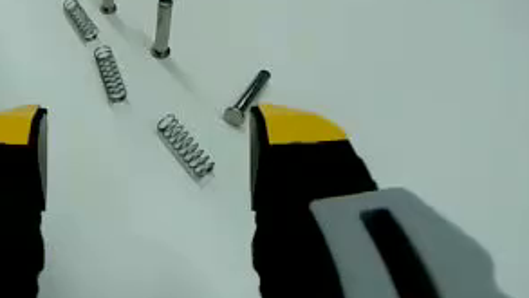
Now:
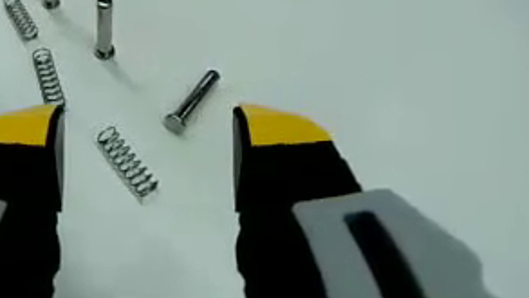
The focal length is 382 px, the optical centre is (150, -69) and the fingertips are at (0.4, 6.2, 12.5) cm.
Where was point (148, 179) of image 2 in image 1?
[206, 161]
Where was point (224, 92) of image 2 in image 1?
[270, 90]
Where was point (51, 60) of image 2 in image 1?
[112, 57]
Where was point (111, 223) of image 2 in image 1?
[163, 204]
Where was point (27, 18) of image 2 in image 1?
[88, 21]
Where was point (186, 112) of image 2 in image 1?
[241, 106]
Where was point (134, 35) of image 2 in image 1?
[188, 37]
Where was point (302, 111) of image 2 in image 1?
[321, 111]
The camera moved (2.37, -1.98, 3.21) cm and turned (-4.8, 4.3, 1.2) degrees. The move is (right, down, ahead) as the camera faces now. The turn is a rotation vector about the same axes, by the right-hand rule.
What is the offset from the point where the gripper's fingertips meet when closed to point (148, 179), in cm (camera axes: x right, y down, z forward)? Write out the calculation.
Same point in image 1: (206, 161)
Lens distortion: too large to triangulate
Depth by eye ≈ 20.5 cm
Right of the camera ≈ -0.1 cm
Down from the camera ≈ 15.7 cm
Offset = (right, down, depth) − fingertips = (-0.1, 15.7, 20.5) − (0.4, 6.2, 12.5) = (-0.5, 9.5, 8.0) cm
Would the fingertips close on that exact spot? no
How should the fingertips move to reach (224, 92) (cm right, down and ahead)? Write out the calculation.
Same point in image 1: (270, 90)
Lens distortion: large, but it mostly cancels out here
Corrected for the turn = (270, 90) rotated by (4.8, -4.3, -1.2) degrees = (239, 49)
Disparity in y = 49 − 92 = -43 px
Pixels from centre = 49 − (-69) = 118 px
Depth = (focal length × move down − pixels from centre × move ahead) ÷ disparity = (382 × (-1.98) − 118 × 3.21) ÷ (-43) = (-756.36 − 378.78) ÷ (-43) = -1135.14 ÷ (-43) = 26.4 cm
Right of the camera ≈ 5.6 cm
Down from the camera ≈ 12.1 cm
Offset = (right, down, depth) − fingertips = (5.6, 12.1, 26.4) − (0.4, 6.2, 12.5) = (5.2, 5.9, 13.9) cm
Would the fingertips close on that exact spot? no
